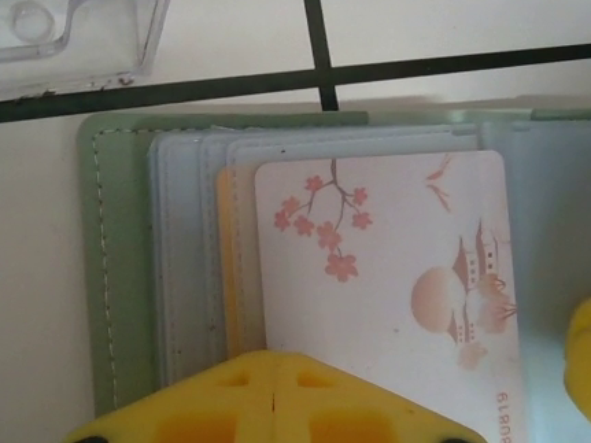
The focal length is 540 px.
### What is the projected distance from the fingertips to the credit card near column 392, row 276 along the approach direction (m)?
0.016 meters.

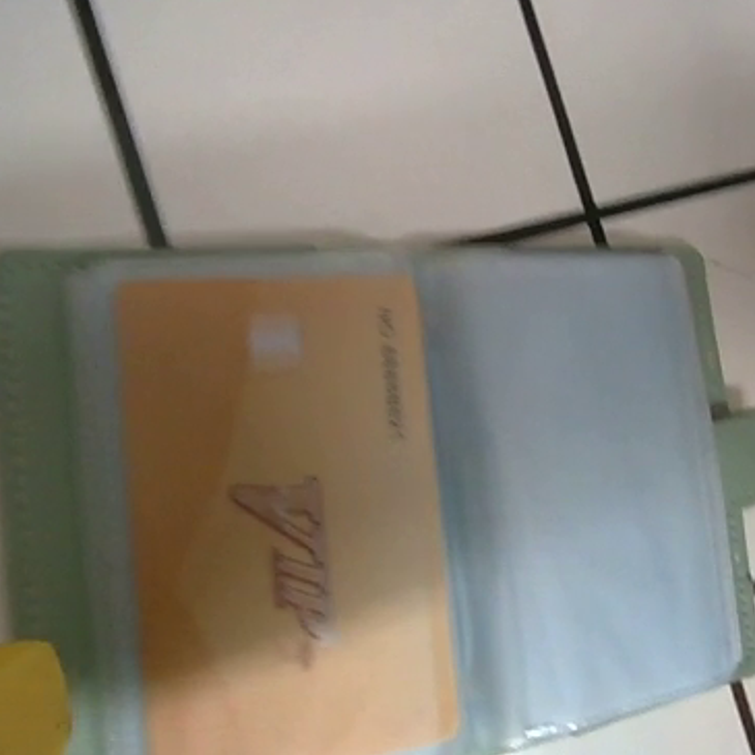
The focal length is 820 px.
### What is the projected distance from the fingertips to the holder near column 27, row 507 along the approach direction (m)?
0.039 meters.

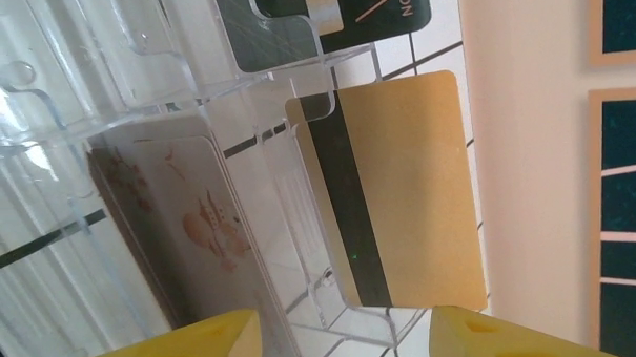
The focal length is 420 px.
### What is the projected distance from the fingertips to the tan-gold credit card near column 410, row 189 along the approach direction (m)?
0.050 meters.

